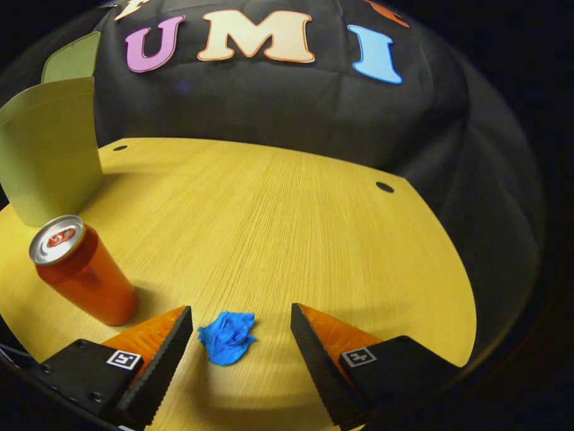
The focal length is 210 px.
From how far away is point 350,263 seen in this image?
0.267m

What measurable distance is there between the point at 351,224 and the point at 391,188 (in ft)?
0.966

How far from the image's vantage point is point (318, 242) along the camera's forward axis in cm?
28.9

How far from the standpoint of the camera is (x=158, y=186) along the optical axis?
0.337 meters

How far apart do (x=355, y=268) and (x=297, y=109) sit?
53.7cm

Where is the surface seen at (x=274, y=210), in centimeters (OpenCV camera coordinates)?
(-2.0, -0.9, 33.5)

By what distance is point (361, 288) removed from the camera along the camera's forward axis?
0.233m

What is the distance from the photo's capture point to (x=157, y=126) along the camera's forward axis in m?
0.577

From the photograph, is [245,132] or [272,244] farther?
[245,132]

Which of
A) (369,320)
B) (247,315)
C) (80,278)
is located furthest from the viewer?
(369,320)

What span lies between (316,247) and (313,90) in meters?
0.531

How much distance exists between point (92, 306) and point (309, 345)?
0.573 feet

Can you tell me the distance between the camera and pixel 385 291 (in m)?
0.233

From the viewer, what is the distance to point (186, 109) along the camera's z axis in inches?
21.26

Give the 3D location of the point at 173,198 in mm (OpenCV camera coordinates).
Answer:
(-200, -37, 313)

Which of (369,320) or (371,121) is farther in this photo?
(371,121)

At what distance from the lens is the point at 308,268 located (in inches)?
9.71

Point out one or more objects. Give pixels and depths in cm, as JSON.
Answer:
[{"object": "worktop", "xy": [280, 229], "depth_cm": 29.9}]
